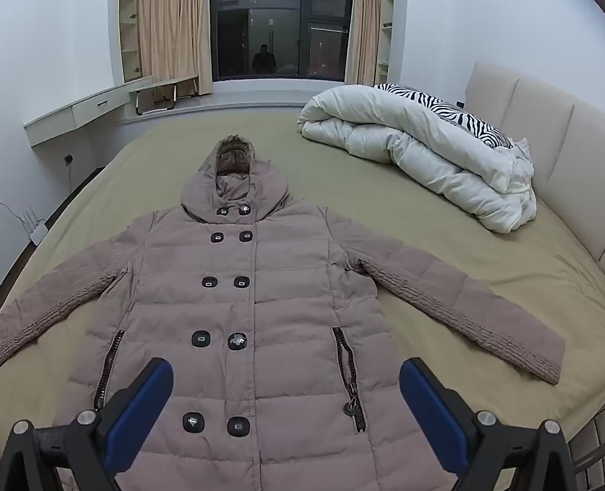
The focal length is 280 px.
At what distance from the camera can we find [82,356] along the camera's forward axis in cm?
29.8

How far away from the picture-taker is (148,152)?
3.314 feet

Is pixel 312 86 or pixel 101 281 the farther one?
pixel 312 86

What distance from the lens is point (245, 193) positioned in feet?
2.143

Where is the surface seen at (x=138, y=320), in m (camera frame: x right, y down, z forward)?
(-0.252, 0.110, 0.362)

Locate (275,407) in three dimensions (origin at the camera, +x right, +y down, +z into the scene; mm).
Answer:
(-30, 193, 289)

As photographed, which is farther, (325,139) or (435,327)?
(325,139)

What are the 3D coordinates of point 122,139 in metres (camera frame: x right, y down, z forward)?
(-1.606, -1.027, 2.027)

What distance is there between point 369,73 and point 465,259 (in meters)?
2.827

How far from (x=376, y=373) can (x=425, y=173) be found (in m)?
0.718

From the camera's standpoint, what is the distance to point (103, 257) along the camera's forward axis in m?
0.468

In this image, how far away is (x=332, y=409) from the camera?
29.3 centimetres

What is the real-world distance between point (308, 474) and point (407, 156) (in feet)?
3.020

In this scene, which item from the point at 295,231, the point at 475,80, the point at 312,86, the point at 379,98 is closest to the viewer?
the point at 295,231

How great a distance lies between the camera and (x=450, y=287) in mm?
462

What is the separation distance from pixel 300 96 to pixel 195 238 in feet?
7.964

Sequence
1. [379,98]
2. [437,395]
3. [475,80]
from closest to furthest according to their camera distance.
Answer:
[437,395]
[379,98]
[475,80]

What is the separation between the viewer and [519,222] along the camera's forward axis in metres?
0.638

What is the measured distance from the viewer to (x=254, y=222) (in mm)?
586

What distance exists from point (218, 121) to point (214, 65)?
192.7 centimetres

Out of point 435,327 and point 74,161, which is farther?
point 74,161

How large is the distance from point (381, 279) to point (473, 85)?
77.82 inches

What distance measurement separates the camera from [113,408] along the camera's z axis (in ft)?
0.202
